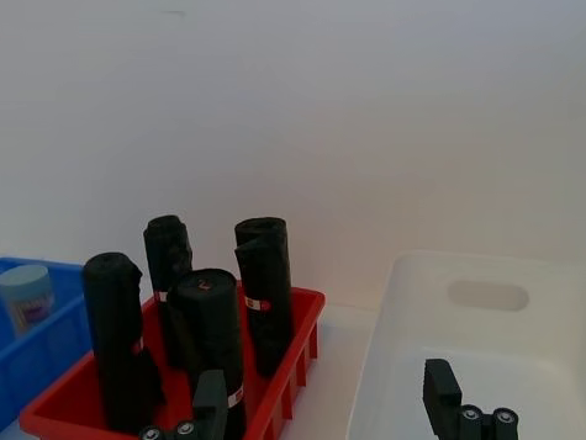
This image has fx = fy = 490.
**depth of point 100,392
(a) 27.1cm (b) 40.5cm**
b

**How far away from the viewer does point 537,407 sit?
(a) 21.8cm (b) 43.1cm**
b

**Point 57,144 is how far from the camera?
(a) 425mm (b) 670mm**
b

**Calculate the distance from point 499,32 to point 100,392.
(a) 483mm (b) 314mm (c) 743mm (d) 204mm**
a

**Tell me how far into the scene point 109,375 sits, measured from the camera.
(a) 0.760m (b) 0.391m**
b

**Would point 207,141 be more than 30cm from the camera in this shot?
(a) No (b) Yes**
b

